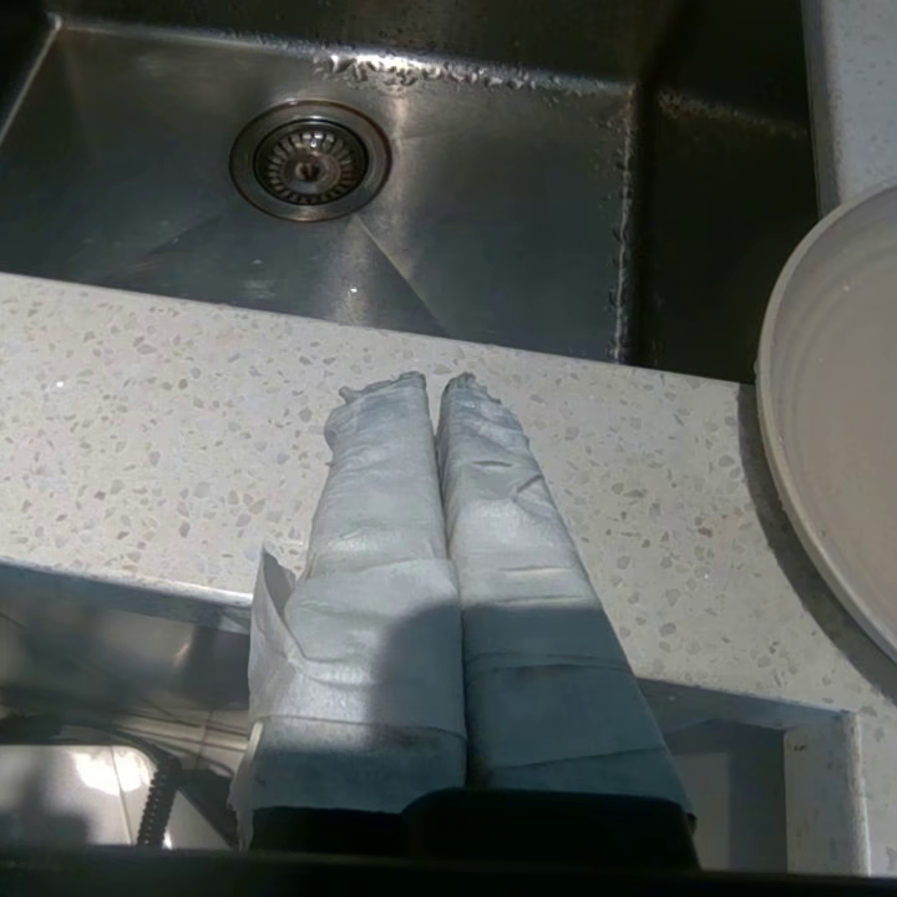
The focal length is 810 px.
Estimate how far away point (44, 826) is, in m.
0.776
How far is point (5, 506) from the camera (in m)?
0.246
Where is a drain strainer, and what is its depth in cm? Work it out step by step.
Location: (312, 147)
Edges: (231, 161), (388, 161)
Apparent size = 388 - 231 = 157 px
Actual size ≈ 11.7 cm
Distance from the camera = focal length * actual size / apparent size = 810 * 11.7 / 157 = 60.4 cm
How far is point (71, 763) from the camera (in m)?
0.805
